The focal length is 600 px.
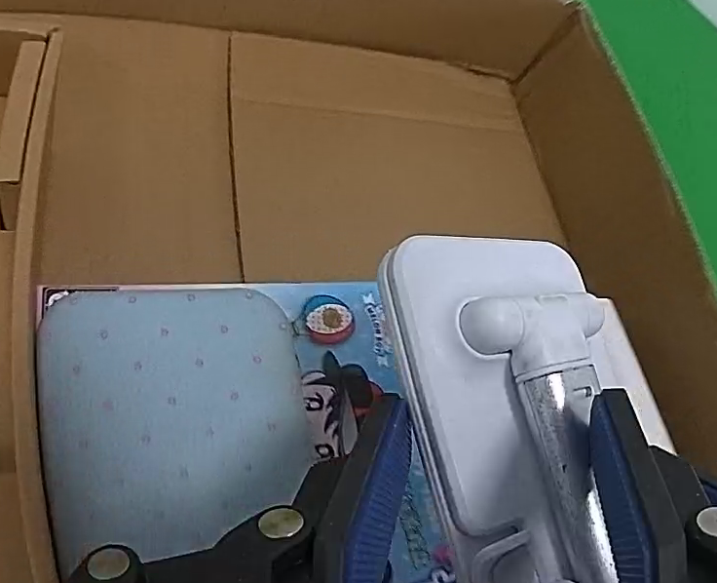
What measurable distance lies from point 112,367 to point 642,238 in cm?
22.0

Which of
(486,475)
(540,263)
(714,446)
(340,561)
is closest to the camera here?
(340,561)

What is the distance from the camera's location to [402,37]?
28.7 cm

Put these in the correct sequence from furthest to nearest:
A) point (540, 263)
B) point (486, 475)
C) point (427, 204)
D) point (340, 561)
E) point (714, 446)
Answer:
point (427, 204) > point (714, 446) > point (540, 263) > point (486, 475) > point (340, 561)

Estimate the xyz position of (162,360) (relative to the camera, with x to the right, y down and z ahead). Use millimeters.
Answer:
(-51, 18, 148)

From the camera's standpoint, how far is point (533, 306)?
124 millimetres

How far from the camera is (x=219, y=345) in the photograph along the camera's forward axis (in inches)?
6.11

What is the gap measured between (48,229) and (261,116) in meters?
0.104

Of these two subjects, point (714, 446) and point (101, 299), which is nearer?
point (101, 299)

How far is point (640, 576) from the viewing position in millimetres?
68

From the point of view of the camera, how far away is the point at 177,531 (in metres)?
0.131

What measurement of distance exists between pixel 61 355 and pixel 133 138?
11.4 cm

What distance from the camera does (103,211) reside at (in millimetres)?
206

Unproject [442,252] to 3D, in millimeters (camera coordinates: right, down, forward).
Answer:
(18, -8, 128)

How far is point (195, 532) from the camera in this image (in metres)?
0.133

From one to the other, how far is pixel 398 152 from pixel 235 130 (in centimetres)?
7.7

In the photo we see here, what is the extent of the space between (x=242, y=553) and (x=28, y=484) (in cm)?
6.6

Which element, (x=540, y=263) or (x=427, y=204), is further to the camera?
(x=427, y=204)

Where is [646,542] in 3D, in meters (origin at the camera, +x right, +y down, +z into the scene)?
(0.037, 0.035, 0.070)

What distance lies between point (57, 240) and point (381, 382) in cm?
12.4

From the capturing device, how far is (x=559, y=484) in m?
0.112

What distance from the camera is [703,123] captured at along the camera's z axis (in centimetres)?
46.1

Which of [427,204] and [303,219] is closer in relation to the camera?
[303,219]
